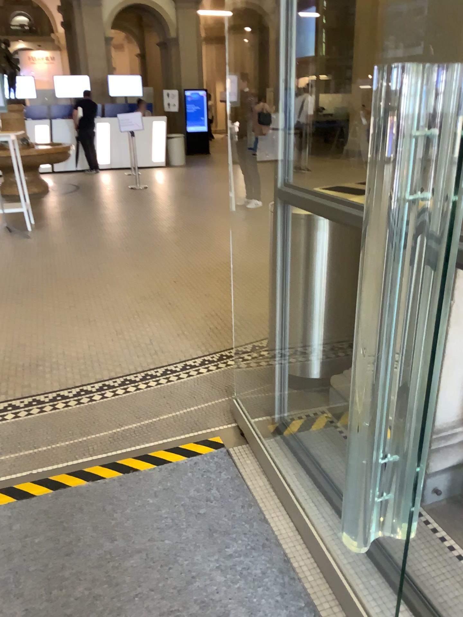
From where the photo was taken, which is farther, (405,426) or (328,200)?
(328,200)

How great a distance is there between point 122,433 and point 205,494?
23.6 inches

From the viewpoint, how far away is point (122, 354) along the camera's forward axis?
326 centimetres

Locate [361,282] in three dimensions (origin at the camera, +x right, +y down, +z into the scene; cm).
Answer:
(29, -5, 113)

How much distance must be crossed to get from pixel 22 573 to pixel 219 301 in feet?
8.47

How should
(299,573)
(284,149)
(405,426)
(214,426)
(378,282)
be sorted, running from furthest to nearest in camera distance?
1. (214,426)
2. (284,149)
3. (299,573)
4. (405,426)
5. (378,282)

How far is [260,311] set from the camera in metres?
3.87

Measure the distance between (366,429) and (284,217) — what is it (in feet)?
3.70

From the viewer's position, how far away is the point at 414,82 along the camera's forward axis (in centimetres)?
98

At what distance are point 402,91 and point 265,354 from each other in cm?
238

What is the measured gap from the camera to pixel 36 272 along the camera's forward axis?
4.78 m

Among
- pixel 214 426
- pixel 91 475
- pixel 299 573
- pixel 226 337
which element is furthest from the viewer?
pixel 226 337

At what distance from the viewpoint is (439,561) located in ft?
5.79

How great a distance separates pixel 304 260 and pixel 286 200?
0.52 m

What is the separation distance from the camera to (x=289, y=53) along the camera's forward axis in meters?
1.92

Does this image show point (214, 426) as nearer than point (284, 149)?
No

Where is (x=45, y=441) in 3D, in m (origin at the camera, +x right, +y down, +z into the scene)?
(-0.88, 0.64, 2.43)

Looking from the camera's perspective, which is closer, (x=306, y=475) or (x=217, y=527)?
(x=217, y=527)

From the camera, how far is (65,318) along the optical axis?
381 cm

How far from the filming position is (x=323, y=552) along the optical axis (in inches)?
68.0

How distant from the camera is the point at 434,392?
51.9 inches

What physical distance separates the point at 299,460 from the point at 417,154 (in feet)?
5.22

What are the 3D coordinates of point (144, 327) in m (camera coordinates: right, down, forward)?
(-0.62, 0.15, 3.63)
